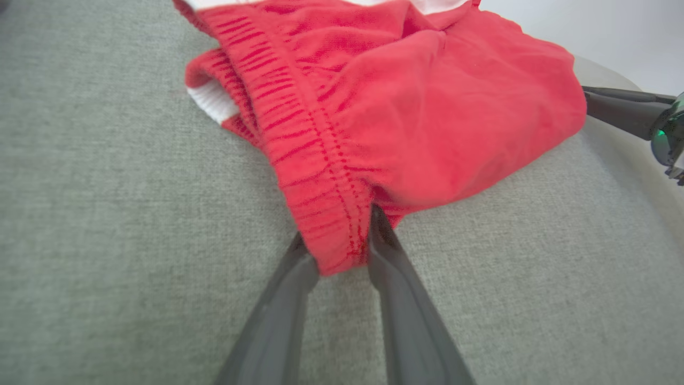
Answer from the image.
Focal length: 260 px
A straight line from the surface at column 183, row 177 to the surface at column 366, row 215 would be 2.5 inches long.
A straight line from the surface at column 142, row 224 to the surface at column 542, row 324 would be 6.3 inches long.
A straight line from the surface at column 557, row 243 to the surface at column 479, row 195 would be 2.0 inches long.
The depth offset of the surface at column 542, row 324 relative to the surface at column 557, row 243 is -0.9 inches.
